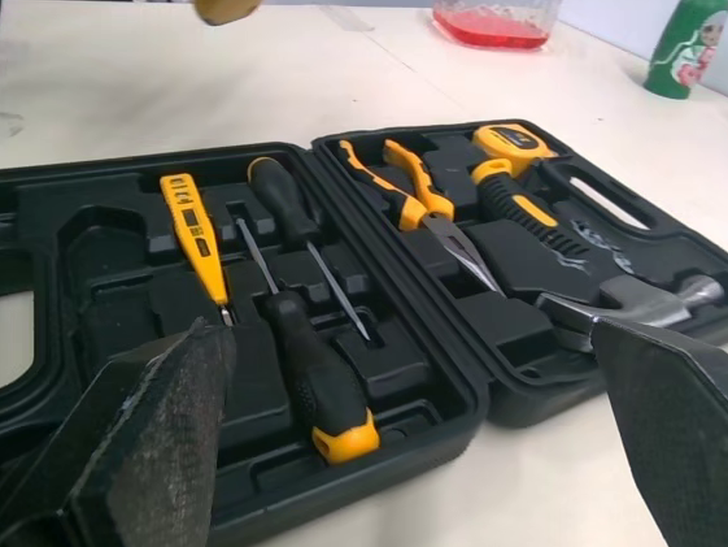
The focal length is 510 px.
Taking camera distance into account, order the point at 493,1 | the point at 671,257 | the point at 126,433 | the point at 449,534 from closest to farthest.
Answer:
the point at 126,433
the point at 449,534
the point at 671,257
the point at 493,1

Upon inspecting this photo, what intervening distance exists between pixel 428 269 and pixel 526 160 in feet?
0.506

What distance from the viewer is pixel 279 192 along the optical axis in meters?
0.286

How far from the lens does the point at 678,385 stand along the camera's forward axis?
0.230 feet

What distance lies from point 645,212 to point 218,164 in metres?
0.266

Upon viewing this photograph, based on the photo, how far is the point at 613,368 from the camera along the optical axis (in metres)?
0.089

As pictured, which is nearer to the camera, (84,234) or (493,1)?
(84,234)

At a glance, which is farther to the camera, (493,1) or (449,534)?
(493,1)

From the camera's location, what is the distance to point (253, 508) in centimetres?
15.0

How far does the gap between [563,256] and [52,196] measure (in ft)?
0.885

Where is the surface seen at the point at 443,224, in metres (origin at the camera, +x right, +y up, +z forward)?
(0.044, 0.027, 0.282)

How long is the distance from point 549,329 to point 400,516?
10.7 centimetres

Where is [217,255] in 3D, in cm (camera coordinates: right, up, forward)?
(-7.1, 0.9, 24.9)

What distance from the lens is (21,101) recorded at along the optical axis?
393 millimetres

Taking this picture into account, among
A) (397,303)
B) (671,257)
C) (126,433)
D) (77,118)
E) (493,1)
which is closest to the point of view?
(126,433)

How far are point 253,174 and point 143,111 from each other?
157mm

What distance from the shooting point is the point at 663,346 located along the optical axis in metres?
0.074

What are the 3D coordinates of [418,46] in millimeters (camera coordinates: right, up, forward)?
(67, 280, 626)

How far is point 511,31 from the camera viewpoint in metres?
0.666

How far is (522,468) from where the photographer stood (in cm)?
18.7

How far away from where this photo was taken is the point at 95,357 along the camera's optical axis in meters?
0.197

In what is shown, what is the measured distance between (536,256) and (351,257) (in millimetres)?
98

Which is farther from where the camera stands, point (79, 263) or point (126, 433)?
point (79, 263)
